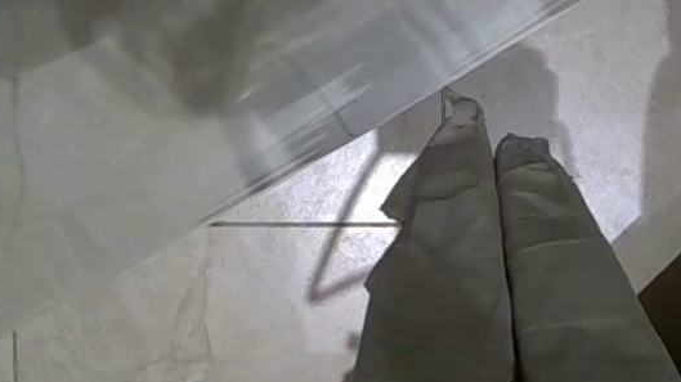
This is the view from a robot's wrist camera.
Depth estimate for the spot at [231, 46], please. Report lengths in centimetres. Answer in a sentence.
The photo places the spot at [231, 46] at a depth of 65.2 cm.
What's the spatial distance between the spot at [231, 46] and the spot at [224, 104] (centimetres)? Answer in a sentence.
Taking depth into account, the spot at [231, 46] and the spot at [224, 104] are 4.5 cm apart.
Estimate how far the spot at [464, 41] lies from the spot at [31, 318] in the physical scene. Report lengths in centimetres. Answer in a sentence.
From the spot at [31, 318] to the spot at [464, 41] it is 40.3 cm.
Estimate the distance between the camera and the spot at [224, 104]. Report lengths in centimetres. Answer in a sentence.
Along the camera's viewing axis, the spot at [224, 104] is 65.6 cm out.
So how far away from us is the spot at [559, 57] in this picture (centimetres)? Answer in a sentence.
From the lens, the spot at [559, 57] is about 63.3 cm away.
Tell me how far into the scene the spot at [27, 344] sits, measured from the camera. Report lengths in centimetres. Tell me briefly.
The spot at [27, 344] is at a depth of 68.3 cm.
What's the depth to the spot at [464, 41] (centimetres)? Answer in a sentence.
In this image, the depth of the spot at [464, 41] is roughly 63.8 cm.
